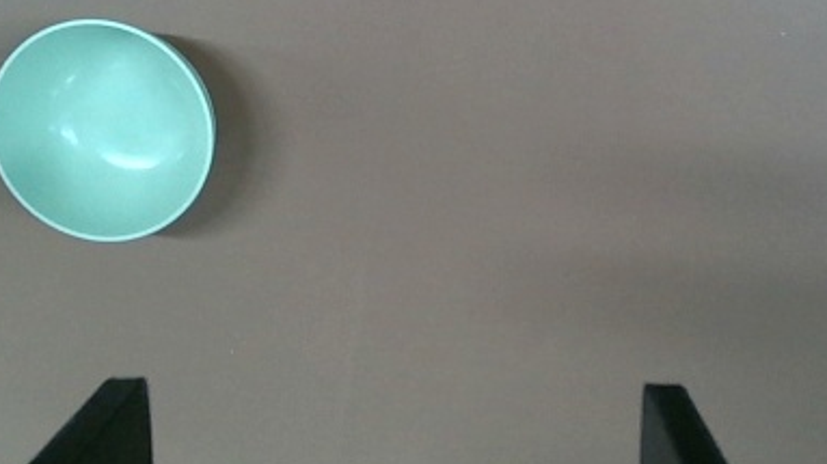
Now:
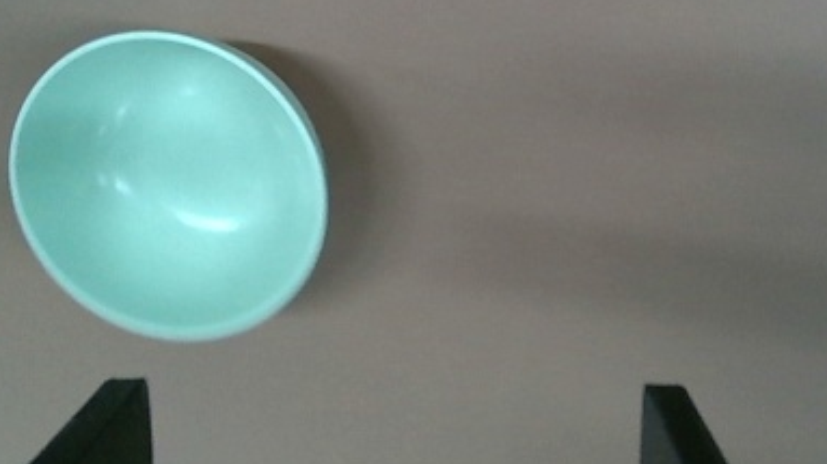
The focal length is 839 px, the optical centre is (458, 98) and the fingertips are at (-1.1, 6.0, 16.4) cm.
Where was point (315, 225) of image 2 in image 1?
[206, 153]
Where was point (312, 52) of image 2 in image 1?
[207, 40]
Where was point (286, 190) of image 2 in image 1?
[187, 136]
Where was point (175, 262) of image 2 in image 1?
[107, 189]
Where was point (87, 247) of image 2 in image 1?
[43, 178]
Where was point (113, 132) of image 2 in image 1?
[63, 95]
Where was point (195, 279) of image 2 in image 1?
[121, 200]
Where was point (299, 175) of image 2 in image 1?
[196, 124]
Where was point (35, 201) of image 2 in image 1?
[5, 148]
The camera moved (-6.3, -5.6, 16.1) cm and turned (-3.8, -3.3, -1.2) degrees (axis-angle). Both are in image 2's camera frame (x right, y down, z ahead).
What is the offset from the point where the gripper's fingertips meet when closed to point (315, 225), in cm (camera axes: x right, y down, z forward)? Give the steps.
Same point in image 1: (206, 153)
Lens distortion: small
Corrected for the turn = (206, 153) rotated by (3.8, 3.3, 1.2) degrees = (258, 92)
Disparity in y = 92 - 225 = -133 px
Pixels from centre = 92 - 98 = -6 px
Depth = (focal length * move down - pixels from centre * move ahead) / disparity = (839 * (-5.6) - (-6) * 16.1) / (-133) = (-4698.4 - (-96.6)) / (-133) = -4601.8 / (-133) = 34.6 cm
Right of the camera = (x - centre x) * depth / focal length = (315 - 458) * 34.6 / 839 = -5.9 cm
Down from the camera = (y - centre y) * depth / focal length = (225 - 98) * 34.6 / 839 = 5.2 cm
Offset = (right, down, depth) - fingertips = (-5.9, 5.2, 34.6) - (-1.1, 6.0, 16.4) = (-4.8, -0.8, 18.2) cm
Is that point where the fingertips would close? no
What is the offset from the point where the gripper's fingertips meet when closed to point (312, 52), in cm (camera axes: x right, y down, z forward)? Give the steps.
Same point in image 1: (207, 40)
Lens distortion: small
Corrected for the turn = (207, 40) rotated by (3.8, 3.3, 1.2) degrees = (259, -20)
Disparity in y = -20 - 52 = -72 px
Pixels from centre = -20 - 98 = -118 px
Depth = (focal length * move down - pixels from centre * move ahead) / disparity = (839 * (-5.6) - (-118) * 16.1) / (-72) = (-4698.4 - (-1899.8)) / (-72) = -2798.6 / (-72) = 38.9 cm
Right of the camera = (x - centre x) * depth / focal length = (312 - 458) * 38.9 / 839 = -6.8 cm
Down from the camera = (y - centre y) * depth / focal length = (52 - 98) * 38.9 / 839 = -2.1 cm
Offset = (right, down, depth) - fingertips = (-6.8, -2.1, 38.9) - (-1.1, 6.0, 16.4) = (-5.7, -8.1, 22.5) cm
Is that point where the fingertips would close? no
